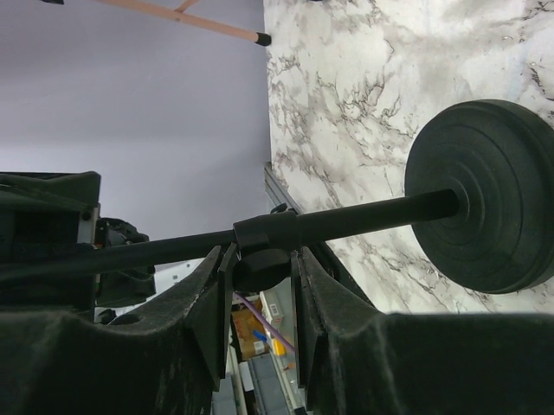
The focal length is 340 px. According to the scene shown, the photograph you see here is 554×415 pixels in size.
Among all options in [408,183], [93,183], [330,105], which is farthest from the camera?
[330,105]

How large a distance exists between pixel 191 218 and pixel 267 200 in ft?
0.59

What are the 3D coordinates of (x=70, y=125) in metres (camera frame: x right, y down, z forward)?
(-0.386, -0.156, 0.620)

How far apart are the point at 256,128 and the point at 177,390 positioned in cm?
69.0

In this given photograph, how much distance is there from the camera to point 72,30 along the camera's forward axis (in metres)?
0.56

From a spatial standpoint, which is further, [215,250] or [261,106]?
[261,106]

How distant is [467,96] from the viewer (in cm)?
20.0

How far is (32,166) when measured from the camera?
2.068 feet

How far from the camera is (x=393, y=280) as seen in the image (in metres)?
0.32

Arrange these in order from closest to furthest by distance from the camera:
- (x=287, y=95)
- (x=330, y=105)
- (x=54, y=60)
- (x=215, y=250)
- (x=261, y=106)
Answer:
(x=215, y=250) → (x=330, y=105) → (x=287, y=95) → (x=54, y=60) → (x=261, y=106)

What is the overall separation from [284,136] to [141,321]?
21.32 inches

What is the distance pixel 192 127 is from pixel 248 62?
169mm

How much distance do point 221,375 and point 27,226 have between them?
0.581ft

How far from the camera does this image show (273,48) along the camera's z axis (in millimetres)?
565

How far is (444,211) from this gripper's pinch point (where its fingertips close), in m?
0.11

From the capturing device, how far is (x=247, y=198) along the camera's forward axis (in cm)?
79.6

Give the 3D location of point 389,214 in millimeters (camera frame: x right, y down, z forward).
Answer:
(58, 3, 179)

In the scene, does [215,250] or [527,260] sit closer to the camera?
[215,250]

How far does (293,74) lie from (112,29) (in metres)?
0.33

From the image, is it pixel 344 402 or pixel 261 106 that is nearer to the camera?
pixel 344 402

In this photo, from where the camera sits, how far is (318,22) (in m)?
0.38

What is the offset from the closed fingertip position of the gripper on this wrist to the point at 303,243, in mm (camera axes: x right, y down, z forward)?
(17, -3, 17)

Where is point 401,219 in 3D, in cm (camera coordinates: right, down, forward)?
(6.5, 0.5, 18.2)

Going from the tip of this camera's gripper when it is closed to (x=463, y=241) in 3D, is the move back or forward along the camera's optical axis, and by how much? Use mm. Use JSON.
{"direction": "forward", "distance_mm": 48}

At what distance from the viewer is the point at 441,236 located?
0.21m

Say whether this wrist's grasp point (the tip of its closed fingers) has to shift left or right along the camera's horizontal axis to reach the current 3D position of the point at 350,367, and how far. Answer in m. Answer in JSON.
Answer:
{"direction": "right", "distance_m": 0.016}

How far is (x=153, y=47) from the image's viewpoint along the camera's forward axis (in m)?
0.60
